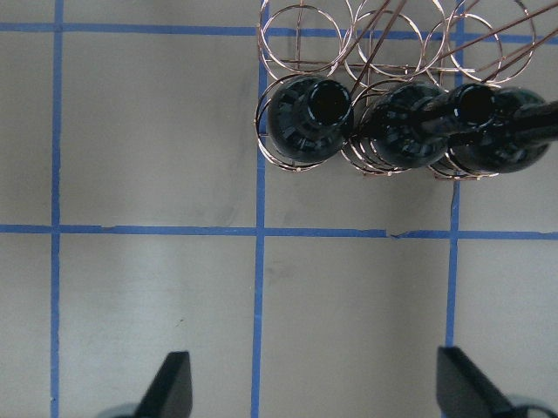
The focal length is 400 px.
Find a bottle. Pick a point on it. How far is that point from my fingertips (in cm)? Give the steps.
Where the fingertips would meet: at (311, 358), depth ≈ 16.0 cm
Bottle: at (310, 109), depth ≈ 23.6 cm
Ahead = object depth − fingertip depth = 23.6 − 16.0 = 7.6 cm
Right of the fingertips ≈ 0.5 cm
Down from the fingertips ≈ -11.7 cm
Straight-line distance = √(ahead² + right² + down²) = √(7.6² + 0.5² + (-11.7)²) = 14.0 cm
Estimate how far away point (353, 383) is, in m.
0.499
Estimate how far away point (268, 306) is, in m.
0.493
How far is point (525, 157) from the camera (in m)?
0.318
